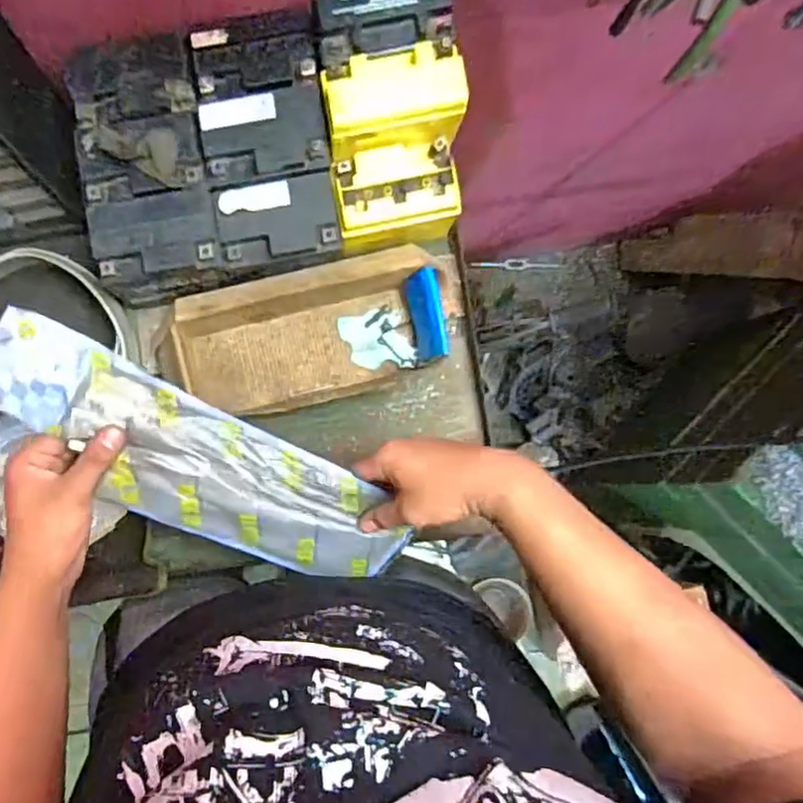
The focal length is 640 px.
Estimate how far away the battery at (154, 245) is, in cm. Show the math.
Edge pixels: (91, 253), (217, 229)
Real size ≈ 12.5 cm
Apparent size = √((217 − 91)² + (253 − 229)²) = 128 px
Depth = focal length × real size / apparent size = 640 × 12.5 / 128 = 62.5 cm
